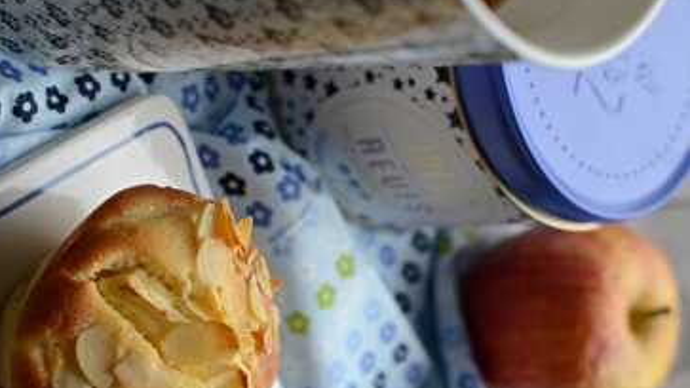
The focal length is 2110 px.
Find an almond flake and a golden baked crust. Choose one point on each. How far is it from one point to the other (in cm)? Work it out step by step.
Almond flake: at (200, 345), depth ~ 46.9 cm
Golden baked crust: at (141, 354), depth ~ 46.7 cm
Difference across the image ~ 1.3 cm
Depth difference = 46.9 - 46.7 = 0.2 cm
Distance = sqrt(difference across the image**2 + depth difference**2) = sqrt(1.3**2 + 0.2**2) = 1.3 cm
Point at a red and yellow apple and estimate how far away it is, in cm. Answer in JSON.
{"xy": [573, 324], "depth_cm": 60.6}
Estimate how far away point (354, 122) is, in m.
0.551
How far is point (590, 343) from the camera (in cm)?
60.4
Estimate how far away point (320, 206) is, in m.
0.580
